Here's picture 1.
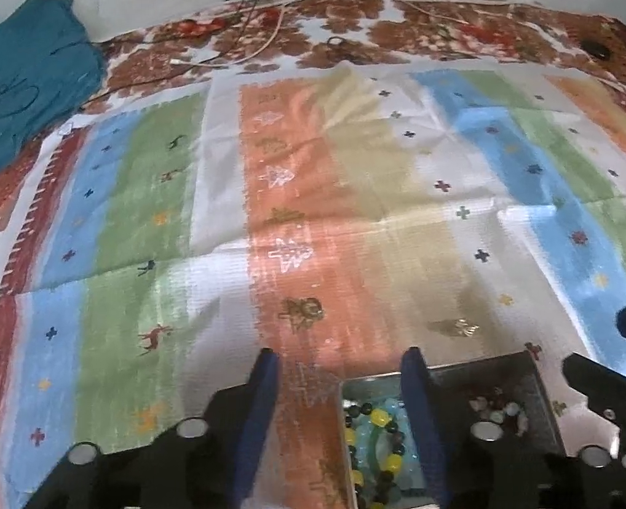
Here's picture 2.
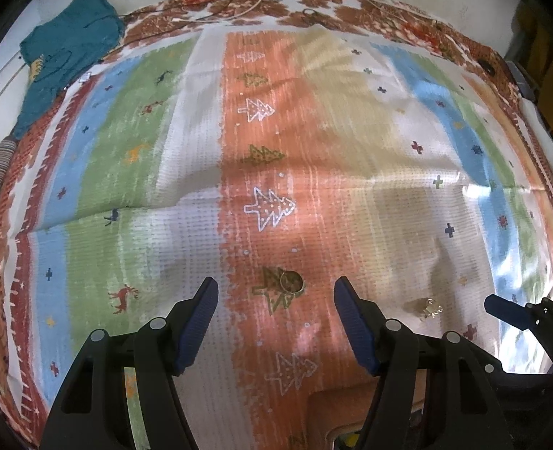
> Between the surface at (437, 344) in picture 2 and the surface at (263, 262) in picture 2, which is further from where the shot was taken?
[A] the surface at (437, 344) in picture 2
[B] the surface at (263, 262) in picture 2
B
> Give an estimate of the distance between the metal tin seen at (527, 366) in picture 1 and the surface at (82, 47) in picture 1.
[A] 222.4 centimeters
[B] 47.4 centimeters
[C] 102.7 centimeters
C
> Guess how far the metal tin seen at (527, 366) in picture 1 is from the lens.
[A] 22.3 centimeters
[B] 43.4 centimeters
A
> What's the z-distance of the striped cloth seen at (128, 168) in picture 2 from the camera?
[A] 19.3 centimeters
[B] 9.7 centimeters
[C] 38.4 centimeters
A
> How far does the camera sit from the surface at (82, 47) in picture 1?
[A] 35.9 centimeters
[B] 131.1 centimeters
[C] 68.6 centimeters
C
